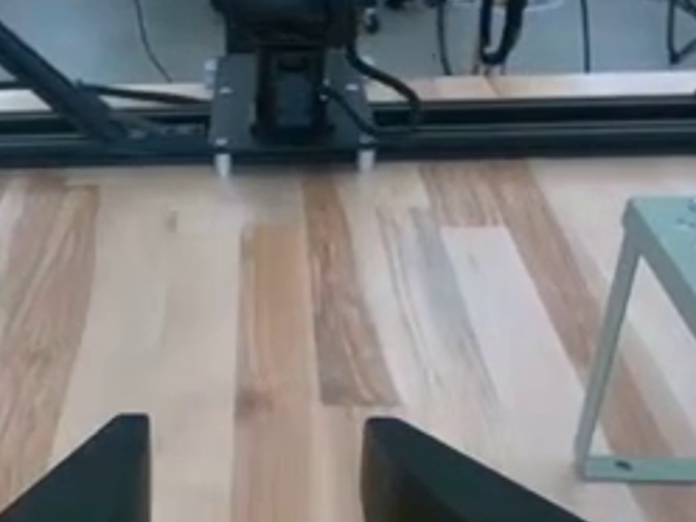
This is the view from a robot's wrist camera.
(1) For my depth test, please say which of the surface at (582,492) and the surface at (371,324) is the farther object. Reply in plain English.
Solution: The farther one is the surface at (371,324).
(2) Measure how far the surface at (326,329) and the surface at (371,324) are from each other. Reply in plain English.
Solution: Estimated: 1.0 inches.
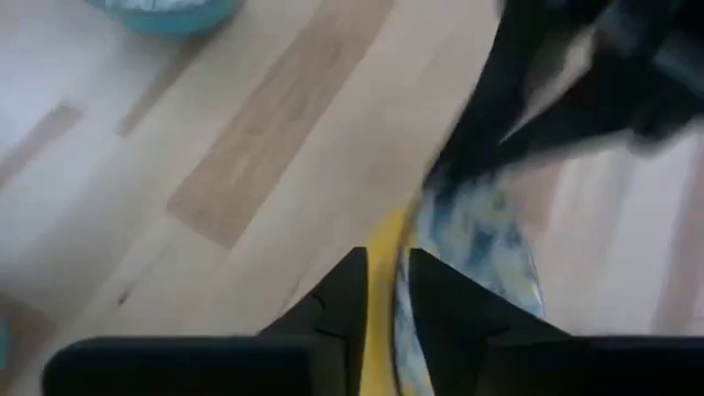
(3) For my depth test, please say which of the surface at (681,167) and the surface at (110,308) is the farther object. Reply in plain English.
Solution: The farther one is the surface at (681,167).
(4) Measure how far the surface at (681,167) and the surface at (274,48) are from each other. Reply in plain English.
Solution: Estimated: 12.7 inches.
